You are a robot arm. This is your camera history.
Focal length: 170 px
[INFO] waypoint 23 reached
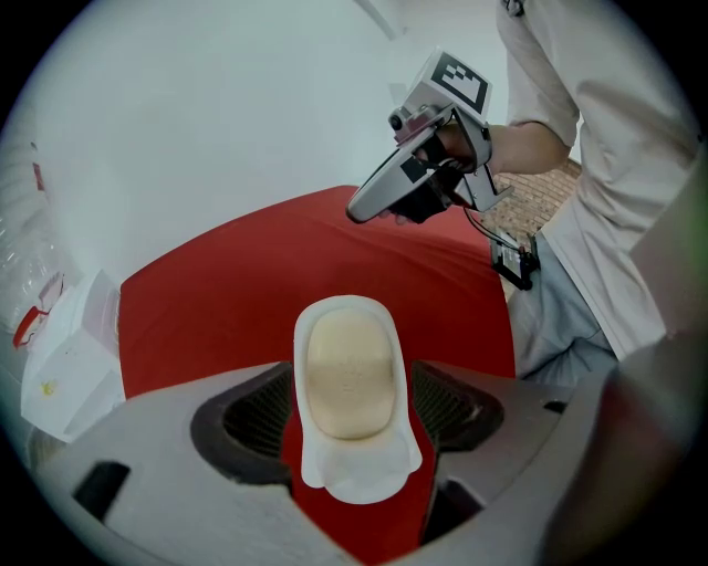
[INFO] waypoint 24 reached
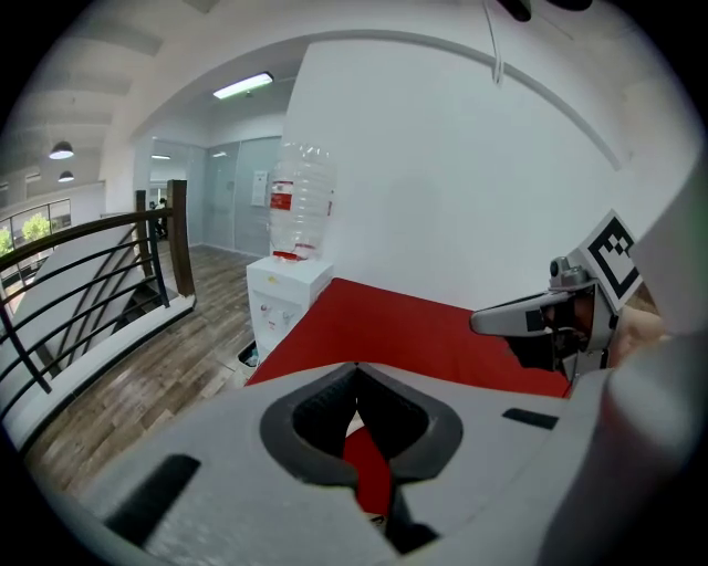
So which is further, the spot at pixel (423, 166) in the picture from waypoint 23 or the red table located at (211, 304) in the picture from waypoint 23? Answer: the red table located at (211, 304) in the picture from waypoint 23
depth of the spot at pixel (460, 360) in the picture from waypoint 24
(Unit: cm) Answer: roughly 43.8cm
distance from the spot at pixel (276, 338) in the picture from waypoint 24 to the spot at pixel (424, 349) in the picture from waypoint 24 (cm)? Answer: roughly 64.3cm
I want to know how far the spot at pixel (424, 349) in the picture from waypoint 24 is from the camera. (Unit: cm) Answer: roughly 47.5cm
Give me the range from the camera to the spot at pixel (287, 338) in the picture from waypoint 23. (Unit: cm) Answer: roughly 18.6cm
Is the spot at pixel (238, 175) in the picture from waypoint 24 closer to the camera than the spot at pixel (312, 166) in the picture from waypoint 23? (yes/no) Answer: no
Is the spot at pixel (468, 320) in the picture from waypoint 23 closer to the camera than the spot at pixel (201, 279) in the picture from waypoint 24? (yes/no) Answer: yes
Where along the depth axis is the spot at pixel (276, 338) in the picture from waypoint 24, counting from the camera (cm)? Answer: roughly 72.6cm
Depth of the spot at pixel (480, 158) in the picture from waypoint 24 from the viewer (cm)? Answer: roughly 55.2cm
